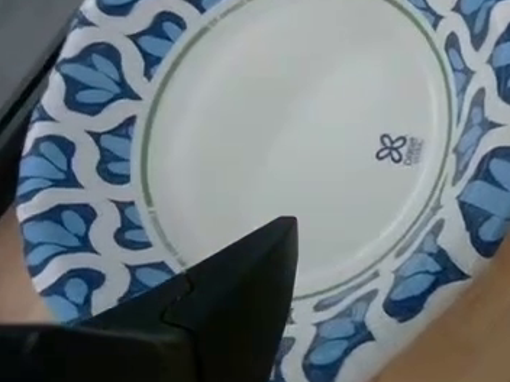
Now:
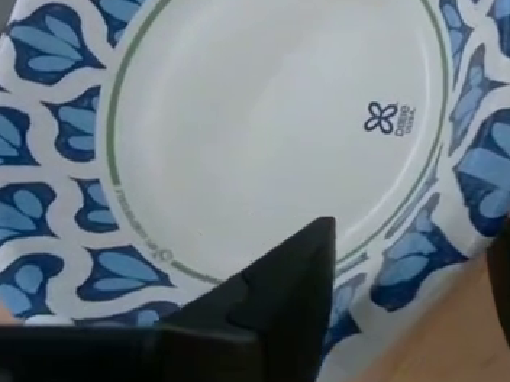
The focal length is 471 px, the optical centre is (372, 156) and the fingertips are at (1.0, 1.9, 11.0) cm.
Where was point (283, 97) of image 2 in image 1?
[302, 128]
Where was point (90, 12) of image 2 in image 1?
[130, 49]
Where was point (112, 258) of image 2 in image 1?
[147, 273]
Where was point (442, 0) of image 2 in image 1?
[447, 44]
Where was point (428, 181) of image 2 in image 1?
[433, 207]
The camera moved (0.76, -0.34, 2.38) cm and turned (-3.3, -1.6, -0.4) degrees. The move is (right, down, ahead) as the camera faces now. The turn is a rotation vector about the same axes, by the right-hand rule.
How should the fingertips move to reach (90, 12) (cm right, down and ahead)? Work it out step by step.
Same point in image 1: (130, 49)
Lens distortion: small
Corrected for the turn = (130, 49) rotated by (3.3, 1.6, 0.4) degrees = (144, 20)
Disparity in x = 144 - 90 = 54 px
Pixels from centre = 144 - 372 = -228 px
Depth = (focal length * move right - pixels from centre * move ahead) / disparity = (471 * 0.76 - (-228) * 2.38) / 54 = (357.96 - (-542.64)) / 54 = 900.6 / 54 = 16.7 cm
Right of the camera = (x - centre x) * depth / focal length = (90 - 372) * 16.7 / 471 = -10.0 cm
Down from the camera = (y - centre y) * depth / focal length = (12 - 156) * 16.7 / 471 = -5.1 cm
From the fingertips = (right, down, depth) - fingertips = (-10.0, -5.1, 16.7) - (1.0, 1.9, 11.0) = (-11.0, -7.0, 5.7) cm
Between the fingers? no
